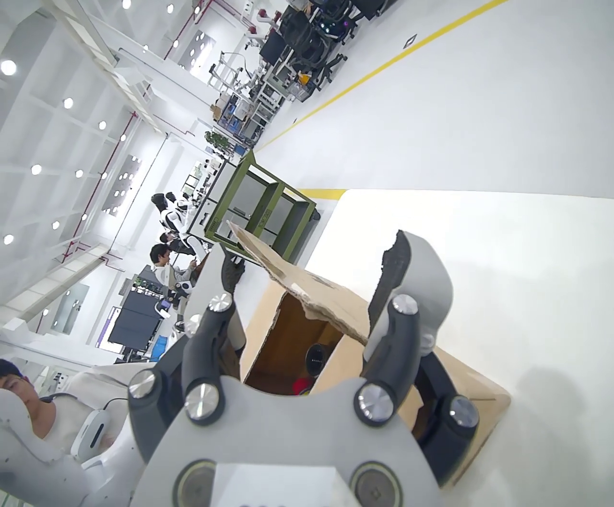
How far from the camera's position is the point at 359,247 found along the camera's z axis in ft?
1.617

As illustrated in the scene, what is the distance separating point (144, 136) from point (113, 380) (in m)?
6.709

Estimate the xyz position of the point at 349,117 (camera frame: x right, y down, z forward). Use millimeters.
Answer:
(576, -1393, 2417)

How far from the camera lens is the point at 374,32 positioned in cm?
286.1

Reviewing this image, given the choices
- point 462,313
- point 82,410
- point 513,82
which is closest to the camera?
point 462,313

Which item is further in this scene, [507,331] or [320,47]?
[320,47]

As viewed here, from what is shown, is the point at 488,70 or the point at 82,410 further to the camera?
the point at 488,70

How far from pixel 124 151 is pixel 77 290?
139.00 inches

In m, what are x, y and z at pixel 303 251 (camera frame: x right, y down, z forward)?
(0.058, 0.044, 2.020)

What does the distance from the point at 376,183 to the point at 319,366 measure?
1.433 meters

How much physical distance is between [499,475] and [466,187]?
3.553ft

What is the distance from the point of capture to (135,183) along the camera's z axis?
5.825m

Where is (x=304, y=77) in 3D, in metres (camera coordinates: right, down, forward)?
(0.159, -2.998, 3.914)

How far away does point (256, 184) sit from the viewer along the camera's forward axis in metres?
2.056

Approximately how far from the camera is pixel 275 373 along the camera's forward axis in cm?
44.0

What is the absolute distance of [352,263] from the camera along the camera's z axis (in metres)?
0.492

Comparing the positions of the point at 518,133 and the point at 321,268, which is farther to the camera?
the point at 518,133

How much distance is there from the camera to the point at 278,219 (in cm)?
212.6

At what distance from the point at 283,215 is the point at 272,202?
1.107 feet

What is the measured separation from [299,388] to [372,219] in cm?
36.9

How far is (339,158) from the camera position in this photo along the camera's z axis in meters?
2.204

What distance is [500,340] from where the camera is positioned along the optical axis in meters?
0.239

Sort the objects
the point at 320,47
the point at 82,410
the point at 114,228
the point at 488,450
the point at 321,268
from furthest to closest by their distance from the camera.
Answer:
the point at 114,228, the point at 320,47, the point at 82,410, the point at 321,268, the point at 488,450
